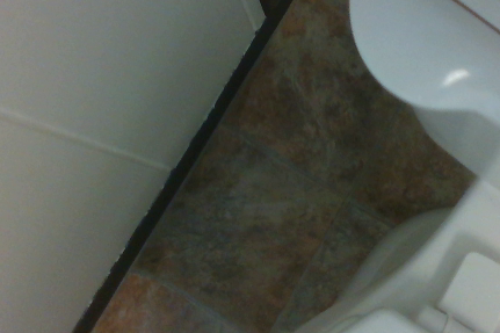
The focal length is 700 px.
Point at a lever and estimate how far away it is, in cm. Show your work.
Position in the image: (444, 50)
Opposite edges: (413, 105), (473, 15)
Size in pixels = √((473 - 413)² + (105 - 15)²) = 108 px
Actual size ≈ 2.9 cm
Depth = focal length × actual size / size in pixels = 700 × 2.9 / 108 = 18.8 cm
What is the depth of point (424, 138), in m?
0.820
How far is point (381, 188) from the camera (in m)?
0.813
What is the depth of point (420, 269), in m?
0.456
